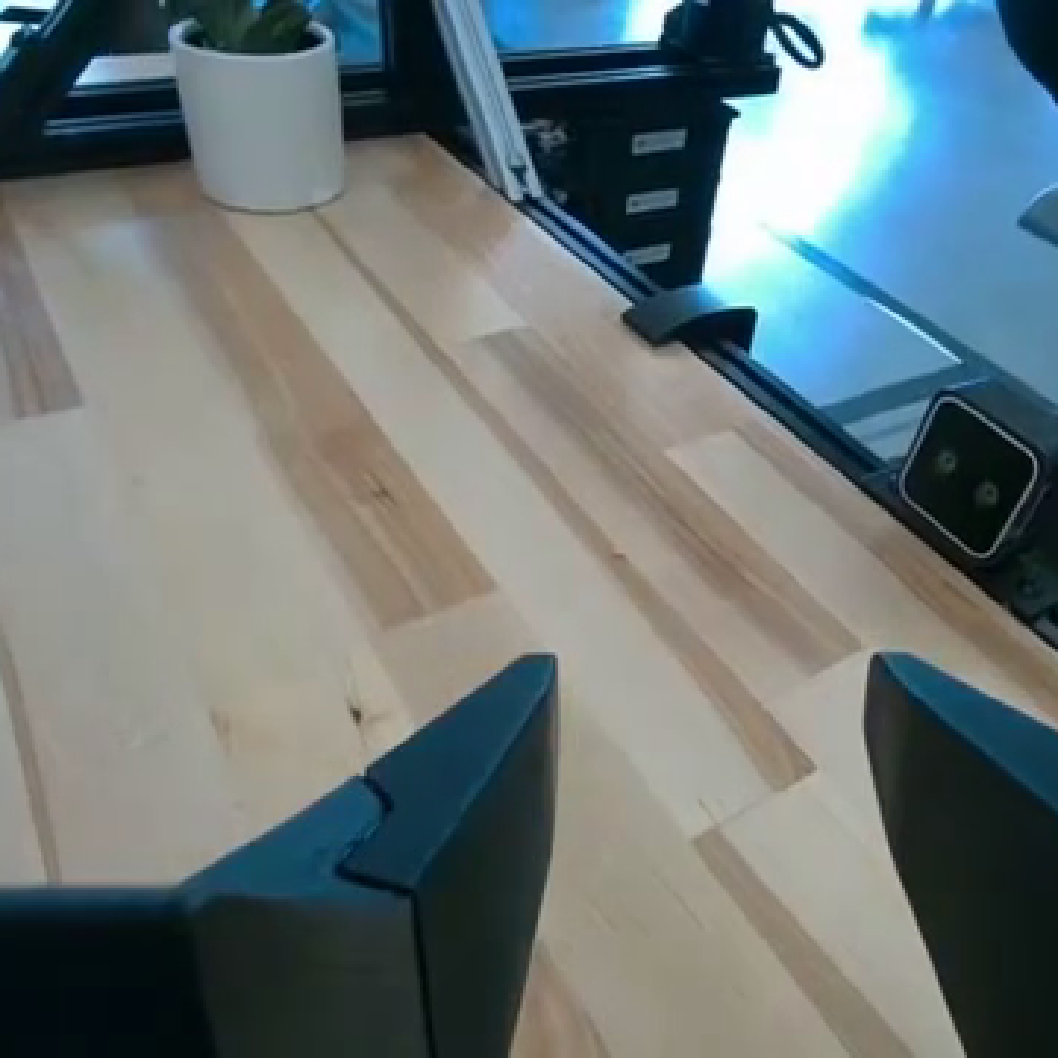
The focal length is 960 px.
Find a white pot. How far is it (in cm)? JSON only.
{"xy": [257, 98], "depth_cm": 46.0}
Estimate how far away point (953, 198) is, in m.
2.873
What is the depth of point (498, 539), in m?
0.321
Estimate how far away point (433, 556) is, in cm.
31.2
